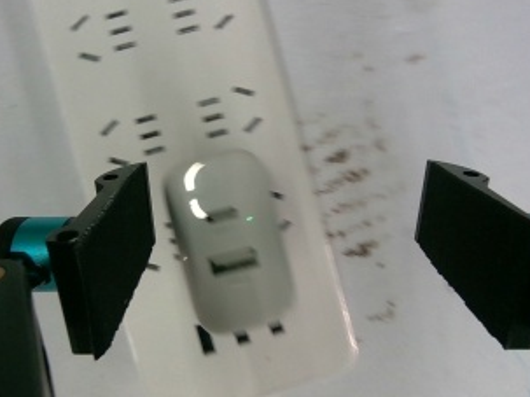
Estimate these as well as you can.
approx. length of the white USB charger: 0.07 metres
the white USB charger width: 0.04 metres
the white USB charger depth estimate: 0.15 metres
